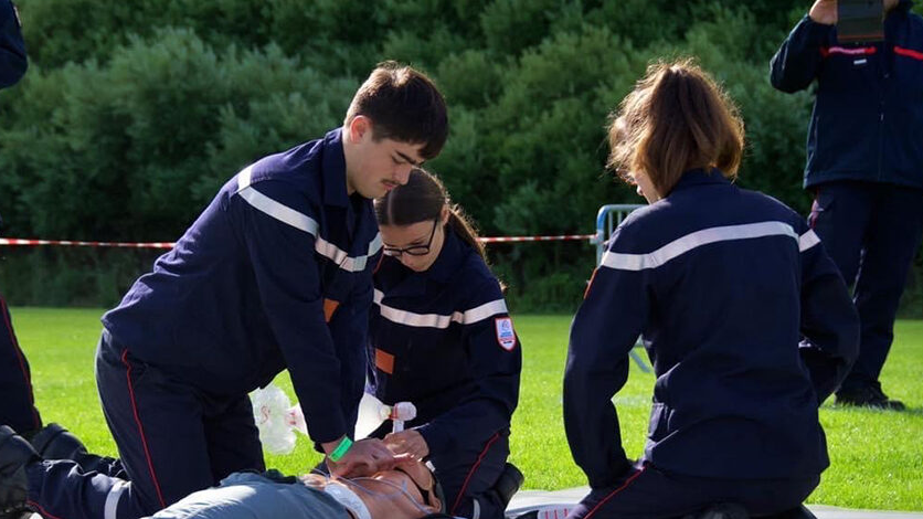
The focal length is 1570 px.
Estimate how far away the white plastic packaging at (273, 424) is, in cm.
637.5
